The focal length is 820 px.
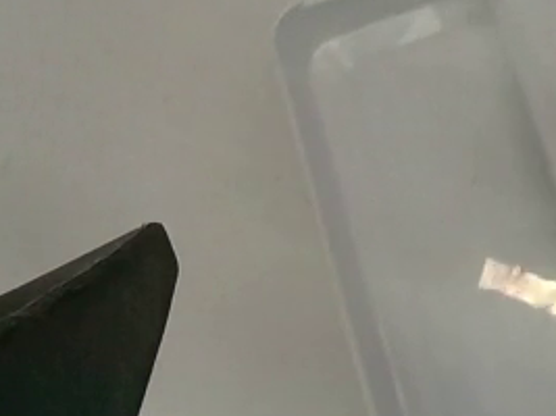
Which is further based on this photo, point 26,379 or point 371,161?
point 371,161

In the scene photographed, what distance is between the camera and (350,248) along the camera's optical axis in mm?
365

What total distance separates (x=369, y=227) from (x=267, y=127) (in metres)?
0.071

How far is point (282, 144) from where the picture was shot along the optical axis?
0.388 metres

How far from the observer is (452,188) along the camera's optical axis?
1.157 ft

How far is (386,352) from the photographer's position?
13.83 inches

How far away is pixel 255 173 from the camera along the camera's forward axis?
0.390m

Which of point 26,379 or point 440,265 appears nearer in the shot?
point 26,379

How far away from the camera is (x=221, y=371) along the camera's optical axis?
0.378 m

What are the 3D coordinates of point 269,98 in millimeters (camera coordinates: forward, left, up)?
(395, 3, 52)

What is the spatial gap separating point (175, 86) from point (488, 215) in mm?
168

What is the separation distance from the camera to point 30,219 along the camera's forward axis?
42.8 centimetres

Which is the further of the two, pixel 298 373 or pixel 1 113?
pixel 1 113

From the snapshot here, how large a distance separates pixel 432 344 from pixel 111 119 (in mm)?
195

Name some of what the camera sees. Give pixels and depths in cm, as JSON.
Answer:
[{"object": "white tray", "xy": [309, 96], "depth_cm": 38.5}]

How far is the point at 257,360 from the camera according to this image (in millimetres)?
373

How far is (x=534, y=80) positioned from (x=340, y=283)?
125 millimetres

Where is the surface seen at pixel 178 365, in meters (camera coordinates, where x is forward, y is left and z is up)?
(0.386, 0.043, -0.070)
